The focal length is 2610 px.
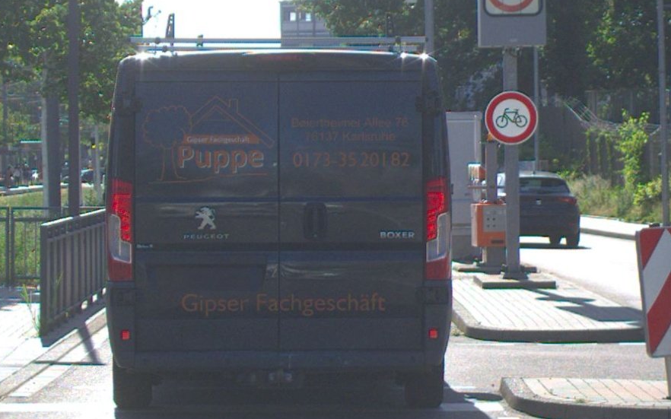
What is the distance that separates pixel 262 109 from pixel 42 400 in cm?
293

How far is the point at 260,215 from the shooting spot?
14.6 meters

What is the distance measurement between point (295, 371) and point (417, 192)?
1.20 metres

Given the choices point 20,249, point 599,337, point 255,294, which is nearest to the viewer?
point 255,294

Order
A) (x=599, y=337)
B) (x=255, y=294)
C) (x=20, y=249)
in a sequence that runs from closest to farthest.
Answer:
(x=255, y=294)
(x=599, y=337)
(x=20, y=249)

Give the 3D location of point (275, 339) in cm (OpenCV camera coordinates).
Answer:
(-34, 72, 1461)

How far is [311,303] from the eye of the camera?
14.6 metres

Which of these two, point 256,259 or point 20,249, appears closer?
point 256,259

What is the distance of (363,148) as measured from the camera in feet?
48.0

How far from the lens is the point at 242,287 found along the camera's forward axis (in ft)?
48.0

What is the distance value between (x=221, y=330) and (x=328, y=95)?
56.7 inches

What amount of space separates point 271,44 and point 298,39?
0.92 m

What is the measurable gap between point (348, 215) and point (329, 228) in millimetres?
140

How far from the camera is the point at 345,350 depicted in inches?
575

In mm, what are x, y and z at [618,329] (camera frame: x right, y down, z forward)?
(2405, 1014, 22148)

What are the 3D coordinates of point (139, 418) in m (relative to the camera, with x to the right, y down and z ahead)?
(-1.15, 1.22, 15.35)

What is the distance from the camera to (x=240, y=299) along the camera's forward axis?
14.6 metres

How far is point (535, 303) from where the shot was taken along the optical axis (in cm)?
2571

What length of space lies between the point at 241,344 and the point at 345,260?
29.5 inches

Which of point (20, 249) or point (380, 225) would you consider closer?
point (380, 225)

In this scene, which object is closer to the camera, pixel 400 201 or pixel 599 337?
pixel 400 201

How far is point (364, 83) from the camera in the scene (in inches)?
575

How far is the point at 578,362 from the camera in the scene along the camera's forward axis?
64.4 ft
